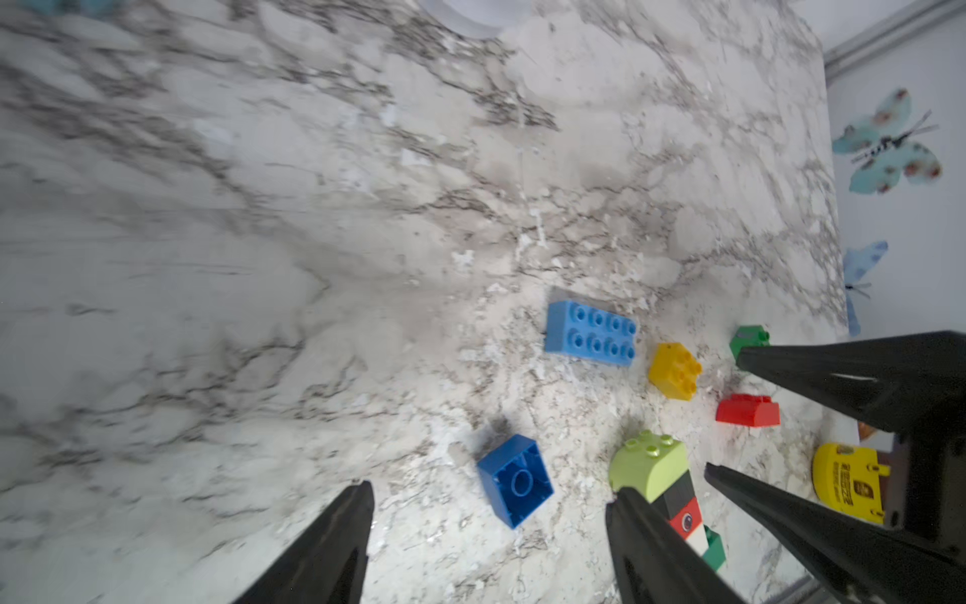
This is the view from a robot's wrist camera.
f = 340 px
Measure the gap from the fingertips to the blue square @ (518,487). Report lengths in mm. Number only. 109
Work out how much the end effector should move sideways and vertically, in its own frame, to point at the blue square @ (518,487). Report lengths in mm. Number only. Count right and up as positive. (18, -84)
